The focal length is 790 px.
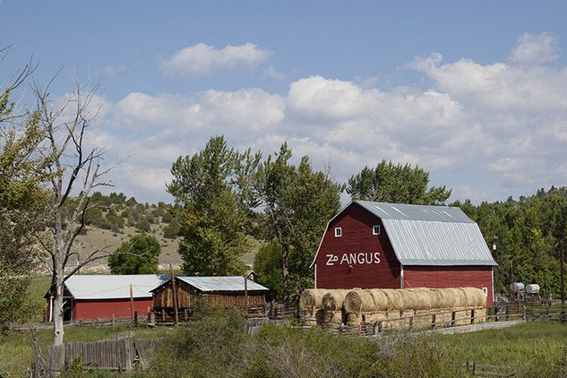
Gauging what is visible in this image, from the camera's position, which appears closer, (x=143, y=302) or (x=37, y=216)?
(x=37, y=216)

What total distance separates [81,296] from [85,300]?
0.57 meters

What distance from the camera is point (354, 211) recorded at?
50.5 metres

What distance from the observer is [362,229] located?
50.0 metres

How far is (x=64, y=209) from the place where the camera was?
39.7 m

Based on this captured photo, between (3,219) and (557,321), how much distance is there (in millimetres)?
33726

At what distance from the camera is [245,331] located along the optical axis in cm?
2646

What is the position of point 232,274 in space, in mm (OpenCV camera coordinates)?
(-4227, 7103, 65850)

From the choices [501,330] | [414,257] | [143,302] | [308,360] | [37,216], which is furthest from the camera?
[143,302]

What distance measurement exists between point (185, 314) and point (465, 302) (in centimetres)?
1734

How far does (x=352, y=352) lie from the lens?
21.1 meters

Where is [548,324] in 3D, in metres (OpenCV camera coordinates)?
(14.46, 7.41, 42.92)

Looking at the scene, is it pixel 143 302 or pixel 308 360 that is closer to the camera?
pixel 308 360

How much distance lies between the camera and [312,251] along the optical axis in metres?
64.0

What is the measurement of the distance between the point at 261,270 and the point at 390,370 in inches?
1891

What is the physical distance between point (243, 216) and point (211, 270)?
16.8ft

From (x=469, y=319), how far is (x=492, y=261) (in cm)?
868

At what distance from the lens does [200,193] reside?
223ft

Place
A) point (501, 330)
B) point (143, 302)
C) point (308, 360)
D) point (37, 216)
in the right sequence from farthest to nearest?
1. point (143, 302)
2. point (501, 330)
3. point (37, 216)
4. point (308, 360)

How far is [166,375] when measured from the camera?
20.9 meters

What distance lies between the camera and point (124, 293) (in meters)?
59.8

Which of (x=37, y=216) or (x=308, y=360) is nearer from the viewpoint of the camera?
(x=308, y=360)

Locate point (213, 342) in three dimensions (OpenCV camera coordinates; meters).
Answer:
(-2.17, 4.79, 24.71)
